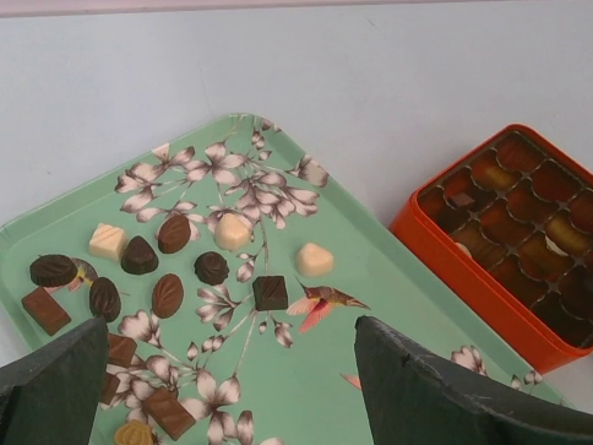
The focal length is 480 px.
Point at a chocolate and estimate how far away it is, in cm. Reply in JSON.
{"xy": [211, 267], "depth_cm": 39.9}
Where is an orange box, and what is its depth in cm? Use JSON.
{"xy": [516, 224], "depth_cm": 43.0}
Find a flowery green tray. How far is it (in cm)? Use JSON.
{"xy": [271, 390], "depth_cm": 36.5}
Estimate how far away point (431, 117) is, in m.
0.551
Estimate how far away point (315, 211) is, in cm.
45.5
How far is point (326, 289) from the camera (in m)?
0.413
